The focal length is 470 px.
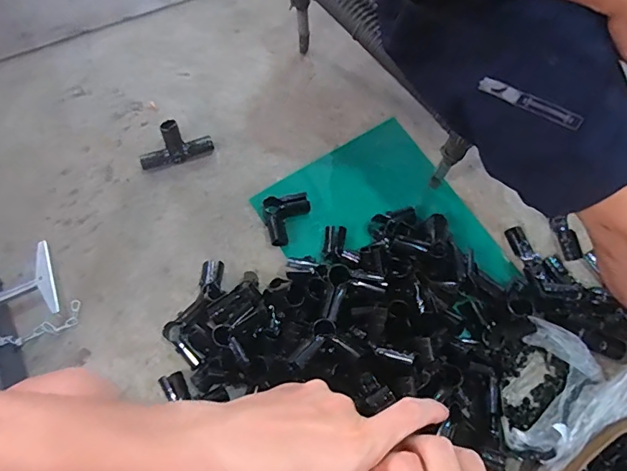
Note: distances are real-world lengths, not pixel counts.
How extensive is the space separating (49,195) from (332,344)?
0.554 meters

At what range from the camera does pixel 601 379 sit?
2.290ft

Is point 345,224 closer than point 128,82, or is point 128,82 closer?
point 345,224

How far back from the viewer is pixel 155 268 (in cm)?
77.4

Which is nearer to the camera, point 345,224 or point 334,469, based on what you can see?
point 334,469

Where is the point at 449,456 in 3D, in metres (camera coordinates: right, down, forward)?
(0.081, 0.132, 0.284)

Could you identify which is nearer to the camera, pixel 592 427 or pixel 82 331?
pixel 592 427

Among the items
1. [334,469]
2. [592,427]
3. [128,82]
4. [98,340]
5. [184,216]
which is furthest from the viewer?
[128,82]

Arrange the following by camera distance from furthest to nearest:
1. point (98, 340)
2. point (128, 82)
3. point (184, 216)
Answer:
point (128, 82) > point (184, 216) > point (98, 340)

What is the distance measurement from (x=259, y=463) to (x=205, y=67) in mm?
806

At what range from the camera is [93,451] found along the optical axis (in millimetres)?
240

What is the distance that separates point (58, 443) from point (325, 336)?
1.389 feet

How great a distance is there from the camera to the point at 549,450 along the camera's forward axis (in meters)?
0.662

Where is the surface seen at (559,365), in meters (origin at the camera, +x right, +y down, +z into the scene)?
(0.379, 0.202, 0.743)

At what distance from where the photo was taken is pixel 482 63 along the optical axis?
22.41 inches

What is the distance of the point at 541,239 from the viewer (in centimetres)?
82.8

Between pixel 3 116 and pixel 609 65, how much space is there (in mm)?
956

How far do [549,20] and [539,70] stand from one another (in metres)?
0.051

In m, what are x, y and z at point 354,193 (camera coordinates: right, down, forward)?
(0.069, -0.073, 0.820)

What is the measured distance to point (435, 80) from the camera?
2.033ft

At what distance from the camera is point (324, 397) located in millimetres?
303

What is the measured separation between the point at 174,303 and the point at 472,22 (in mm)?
584

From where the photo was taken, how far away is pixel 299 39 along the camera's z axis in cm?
91.7
